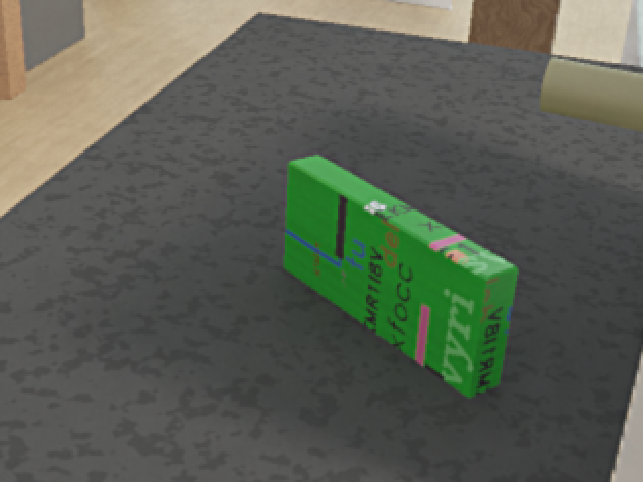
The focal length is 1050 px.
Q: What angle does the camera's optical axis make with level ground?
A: 27°
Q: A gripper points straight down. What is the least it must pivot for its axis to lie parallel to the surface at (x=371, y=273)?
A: 0°
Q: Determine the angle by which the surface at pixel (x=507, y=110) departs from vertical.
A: 90°
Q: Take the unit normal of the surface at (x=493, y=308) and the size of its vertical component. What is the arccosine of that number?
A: 89°
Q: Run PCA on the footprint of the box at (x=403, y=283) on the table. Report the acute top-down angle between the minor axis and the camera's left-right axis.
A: 39°
